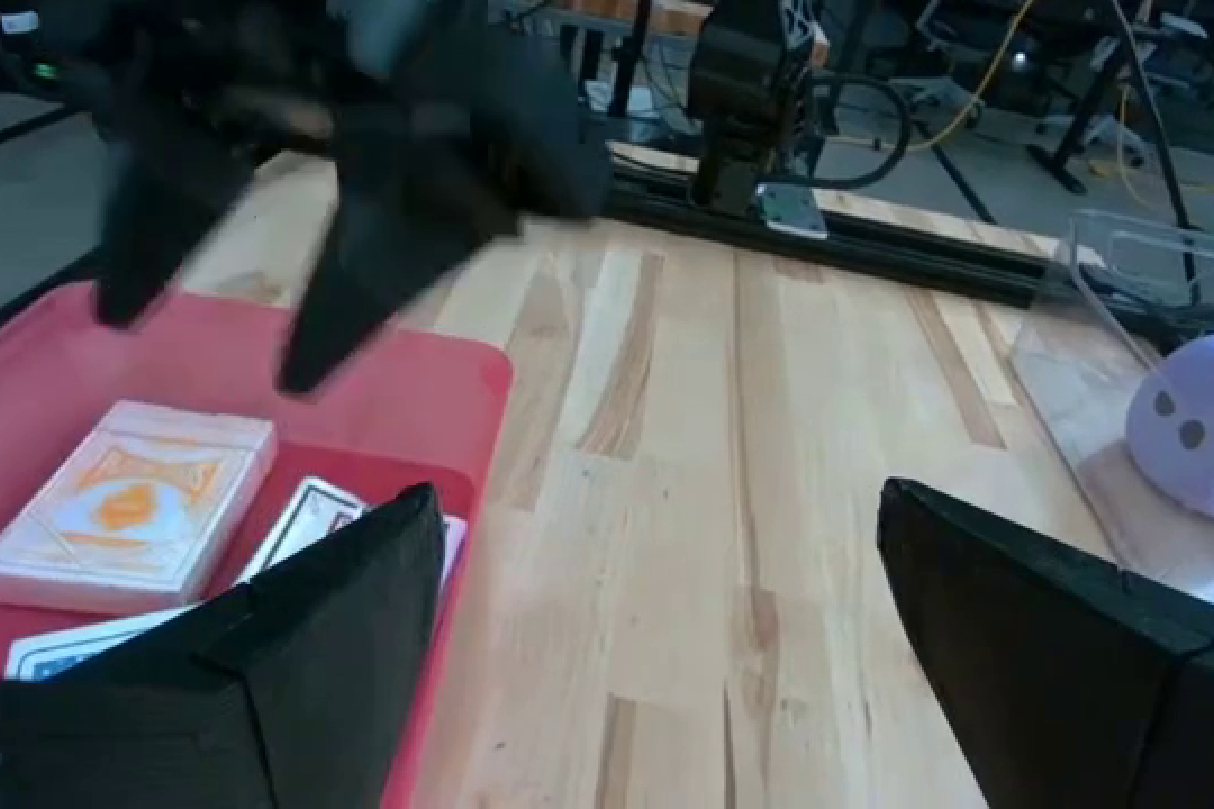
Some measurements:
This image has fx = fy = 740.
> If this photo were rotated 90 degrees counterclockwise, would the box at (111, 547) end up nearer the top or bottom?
bottom
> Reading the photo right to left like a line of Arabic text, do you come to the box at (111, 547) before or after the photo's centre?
after
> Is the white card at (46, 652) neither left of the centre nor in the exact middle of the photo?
no
